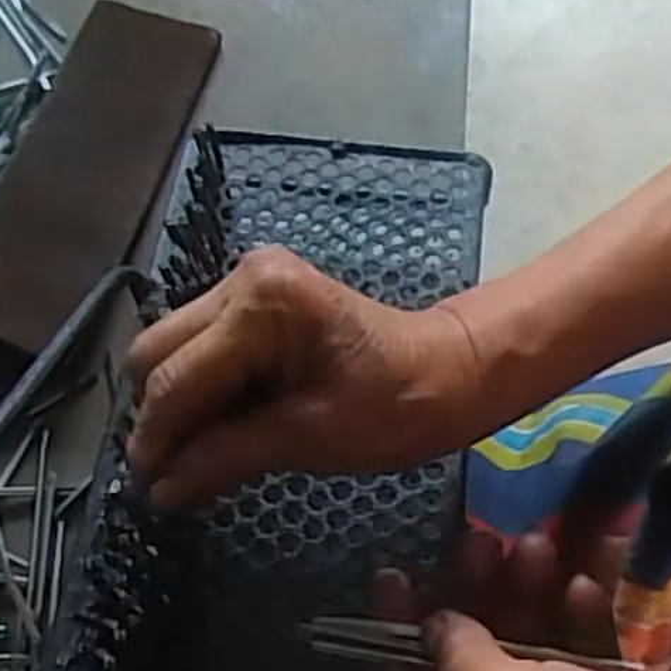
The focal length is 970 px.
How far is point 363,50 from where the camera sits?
2.019 feet

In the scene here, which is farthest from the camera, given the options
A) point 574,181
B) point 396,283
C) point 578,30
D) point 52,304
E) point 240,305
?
point 578,30

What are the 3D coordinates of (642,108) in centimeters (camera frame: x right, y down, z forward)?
(39.3, -29.2, 126.2)

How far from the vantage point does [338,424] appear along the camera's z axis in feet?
0.964

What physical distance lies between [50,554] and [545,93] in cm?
101.2

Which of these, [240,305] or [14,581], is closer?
[240,305]

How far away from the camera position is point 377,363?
29.7 centimetres

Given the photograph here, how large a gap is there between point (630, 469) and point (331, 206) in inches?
7.23

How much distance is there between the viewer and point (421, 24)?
2.052 feet

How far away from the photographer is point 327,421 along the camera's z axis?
0.959 ft

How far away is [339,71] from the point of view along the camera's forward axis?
1.984 ft

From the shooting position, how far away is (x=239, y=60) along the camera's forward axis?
1.986 ft

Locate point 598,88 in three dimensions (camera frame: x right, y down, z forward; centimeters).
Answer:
(34.4, -32.5, 128.5)

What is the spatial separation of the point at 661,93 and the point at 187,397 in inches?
45.57

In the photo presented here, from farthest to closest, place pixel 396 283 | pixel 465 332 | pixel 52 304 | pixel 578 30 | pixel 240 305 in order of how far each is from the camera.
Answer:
1. pixel 578 30
2. pixel 52 304
3. pixel 396 283
4. pixel 465 332
5. pixel 240 305

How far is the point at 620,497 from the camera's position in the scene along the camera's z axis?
449mm

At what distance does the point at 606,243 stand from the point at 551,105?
0.984m

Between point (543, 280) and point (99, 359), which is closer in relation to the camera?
point (543, 280)

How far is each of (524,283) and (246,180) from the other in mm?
176

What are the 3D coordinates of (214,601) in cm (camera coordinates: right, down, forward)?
(-4.6, 10.1, 36.6)

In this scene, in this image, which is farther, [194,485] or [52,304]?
[52,304]

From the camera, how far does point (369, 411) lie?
29.6cm

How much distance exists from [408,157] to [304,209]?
0.058m
